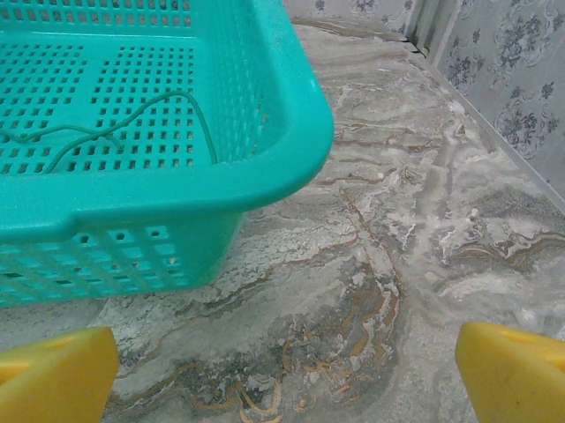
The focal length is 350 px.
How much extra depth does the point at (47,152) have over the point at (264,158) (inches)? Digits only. 5.6
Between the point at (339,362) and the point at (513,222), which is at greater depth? point at (513,222)
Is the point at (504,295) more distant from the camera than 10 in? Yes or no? No
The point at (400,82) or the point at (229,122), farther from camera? point at (400,82)
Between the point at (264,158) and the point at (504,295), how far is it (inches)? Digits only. 6.6
